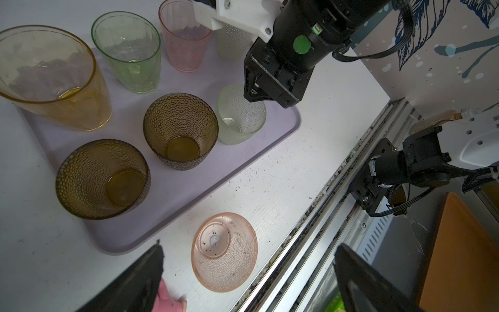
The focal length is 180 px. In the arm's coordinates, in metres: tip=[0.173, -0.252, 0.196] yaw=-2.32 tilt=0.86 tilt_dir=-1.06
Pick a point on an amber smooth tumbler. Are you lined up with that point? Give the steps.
Amber smooth tumbler: at (51, 76)
Where the gripper would land if lowered vertically: (204, 232)
Gap right in the picture ≈ -0.199 m
Gap up in the picture ≈ 0.170 m
Picture right, in the arm's axes = (cos(yaw), sin(yaw)) = (cos(-2.32), sin(-2.32)) = (-0.681, -0.732)
Picture up, in the arm's axes = (-sin(yaw), cos(yaw)) = (0.732, -0.681)
Move = gap right × picture right + gap up × picture up = -0.199 × (-0.681, -0.732) + 0.170 × (0.732, -0.681) = (0.260, 0.030) m
Goal = tip + move = (0.173, -0.252) + (0.260, 0.030) = (0.433, -0.222) m
Length of the move = √(0.260² + 0.030²) = 0.262 m
Lined up (within 0.02 m)? 0.262 ≥ 0.02, so no
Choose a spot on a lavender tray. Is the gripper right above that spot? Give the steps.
Lavender tray: at (117, 234)
Where the gripper would land if lowered vertically: (204, 232)
Gap right in the picture ≈ -0.108 m
Gap up in the picture ≈ 0.000 m
Picture right, in the arm's axes = (cos(yaw), sin(yaw)) = (cos(-2.32), sin(-2.32)) = (-0.681, -0.732)
Picture up, in the arm's axes = (-sin(yaw), cos(yaw)) = (0.732, -0.681)
Move = gap right × picture right + gap up × picture up = -0.108 × (-0.681, -0.732) + 0.000 × (0.732, -0.681) = (0.074, 0.079) m
Goal = tip + move = (0.173, -0.252) + (0.074, 0.079) = (0.247, -0.173) m
Length of the move = √(0.074² + 0.079²) = 0.108 m
Lined up (within 0.02 m)? 0.108 ≥ 0.02, so no
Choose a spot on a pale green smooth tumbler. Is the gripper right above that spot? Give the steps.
Pale green smooth tumbler: at (125, 36)
Where the gripper would land if lowered vertically: (204, 232)
Gap right in the picture ≈ -0.133 m
Gap up in the picture ≈ 0.243 m
Picture right, in the arm's axes = (cos(yaw), sin(yaw)) = (cos(-2.32), sin(-2.32)) = (-0.681, -0.732)
Picture up, in the arm's axes = (-sin(yaw), cos(yaw)) = (0.732, -0.681)
Move = gap right × picture right + gap up × picture up = -0.133 × (-0.681, -0.732) + 0.243 × (0.732, -0.681) = (0.268, -0.068) m
Goal = tip + move = (0.173, -0.252) + (0.268, -0.068) = (0.441, -0.320) m
Length of the move = √(0.268² + (-0.068)²) = 0.276 m
Lined up (within 0.02 m)? 0.276 ≥ 0.02, so no
